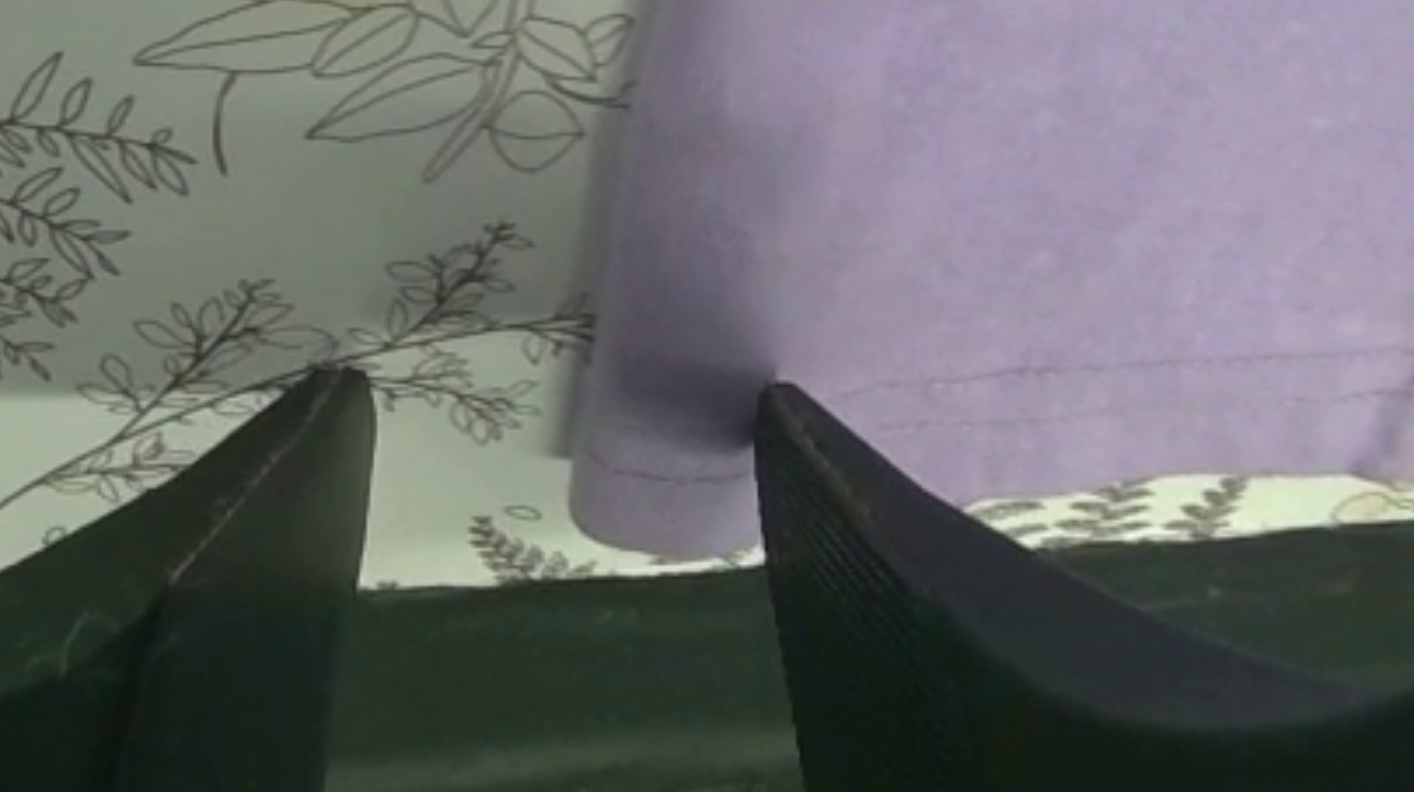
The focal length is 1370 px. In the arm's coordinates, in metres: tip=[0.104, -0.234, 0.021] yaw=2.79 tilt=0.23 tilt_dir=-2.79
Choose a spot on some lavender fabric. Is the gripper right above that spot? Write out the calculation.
Lavender fabric: at (1174, 54)
Spot straight below the gripper: (536, 346)
Offset right in the picture ≈ 0.063 m
Offset up in the picture ≈ 0.036 m
Picture right, in the arm's axes = (cos(yaw), sin(yaw)) = (cos(2.79), sin(2.79)) = (-0.939, 0.344)
Picture up, in the arm's axes = (-sin(yaw), cos(yaw)) = (-0.344, -0.939)
Move = offset right × picture right + offset up × picture up = 0.063 × (-0.939, 0.344) + 0.036 × (-0.344, -0.939) = (-0.072, -0.012) m
Goal = tip + move = (0.104, -0.234) + (-0.072, -0.012) = (0.032, -0.246) m
Distance to move = √((-0.072)² + (-0.012)²) = 0.073 m
Lined up (within 0.02 m)? 0.073 ≥ 0.02, so no
